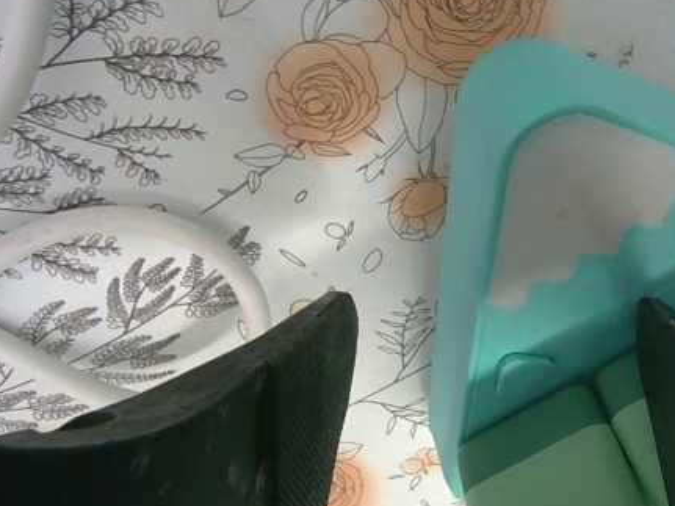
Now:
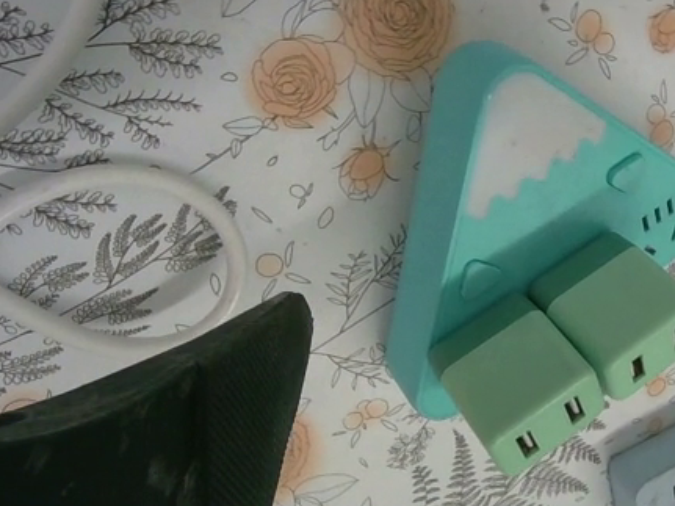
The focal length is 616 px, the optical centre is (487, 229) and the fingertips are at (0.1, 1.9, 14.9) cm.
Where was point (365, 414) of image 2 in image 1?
[426, 460]
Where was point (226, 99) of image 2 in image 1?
[236, 123]
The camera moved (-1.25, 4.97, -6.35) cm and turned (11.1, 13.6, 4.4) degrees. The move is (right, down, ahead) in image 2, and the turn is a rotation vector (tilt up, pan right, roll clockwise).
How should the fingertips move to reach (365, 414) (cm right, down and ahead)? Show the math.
In image 1: (426, 460)
Lens distortion: small
Corrected for the turn = (426, 460) rotated by (-11.1, -13.6, -4.4) degrees = (283, 638)
Disparity in y = 638 - 414 = 224 px
Pixels from centre = 638 - 229 = 409 px
Depth = (focal length · move down - pixels from centre · move ahead) / disparity = (616 · 4.97 - 409 · (-6.35)) / 224 = (3061.52 - (-2597.15)) / 224 = 5658.67 / 224 = 25.3 cm
Right of the camera = (x - centre x) · depth / focal length = (365 - 487) · 25.3 / 616 = -5.0 cm
Down from the camera = (y - centre y) · depth / focal length = (414 - 229) · 25.3 / 616 = 7.6 cm
From the fingertips = (right, down, depth) - fingertips = (-5.0, 7.6, 25.3) - (0.1, 1.9, 14.9) = (-5.1, 5.7, 10.4) cm
Between the fingers? no
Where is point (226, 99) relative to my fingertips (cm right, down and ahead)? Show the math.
In image 1: (236, 123)
Lens distortion: small
Corrected for the turn = (236, 123) rotated by (-11.1, -13.6, -4.4) degrees = (44, 266)
Disparity in x = 44 - 226 = -182 px
Pixels from centre = 44 - 487 = -443 px
Depth = (focal length · move right - pixels from centre · move ahead) / disparity = (616 · (-1.25) - (-443) · (-6.35)) / (-182) = (-770 - 2813.05) / (-182) = -3583.05 / (-182) = 19.7 cm
Right of the camera = (x - centre x) · depth / focal length = (226 - 487) · 19.7 / 616 = -8.3 cm
Down from the camera = (y - centre y) · depth / focal length = (99 - 229) · 19.7 / 616 = -4.2 cm
From the fingertips = (right, down, depth) - fingertips = (-8.3, -4.2, 19.7) - (0.1, 1.9, 14.9) = (-8.4, -6.1, 4.8) cm
Between the fingers? no
